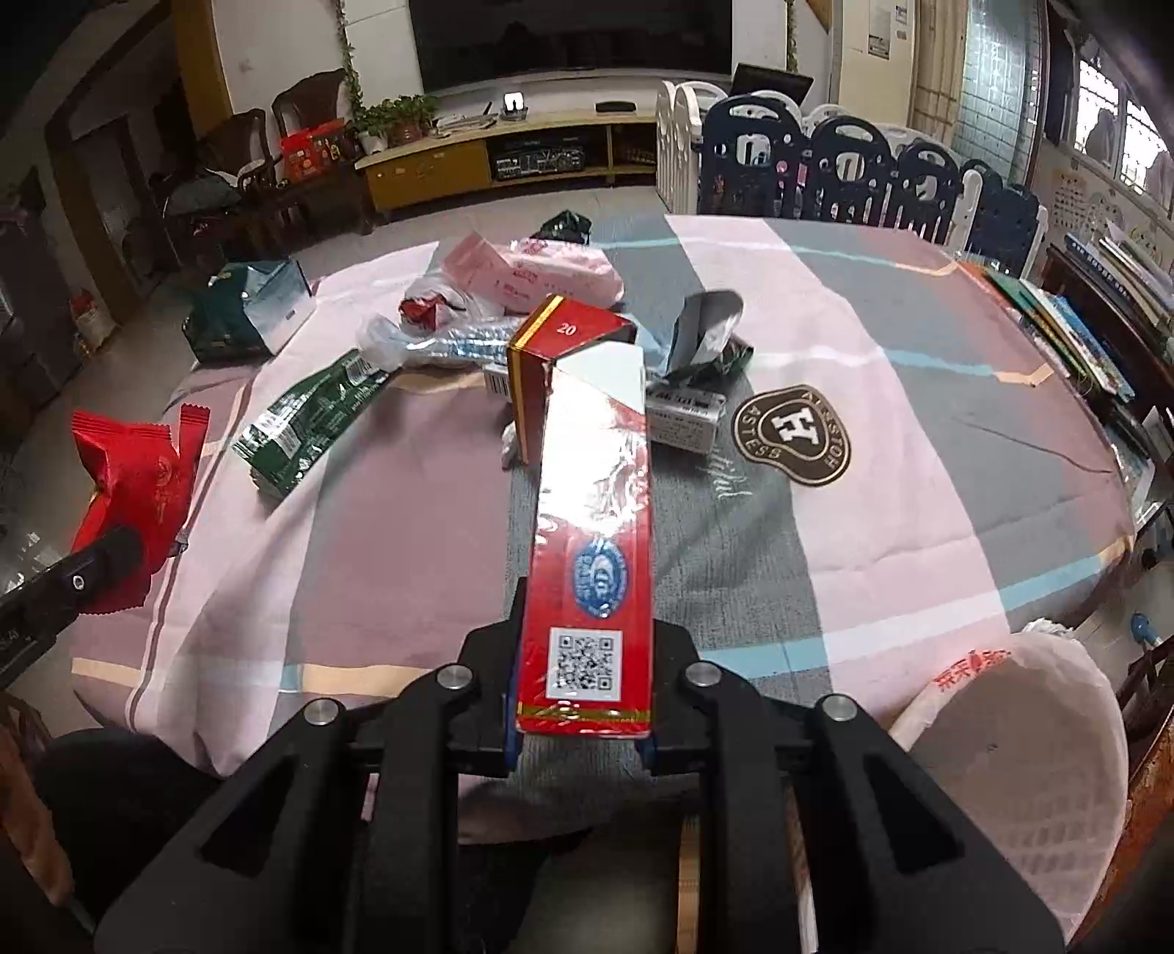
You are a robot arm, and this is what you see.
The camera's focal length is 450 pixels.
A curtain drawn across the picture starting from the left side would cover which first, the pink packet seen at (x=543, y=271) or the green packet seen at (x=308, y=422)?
the green packet
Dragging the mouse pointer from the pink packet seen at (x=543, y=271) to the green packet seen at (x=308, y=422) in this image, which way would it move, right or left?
left
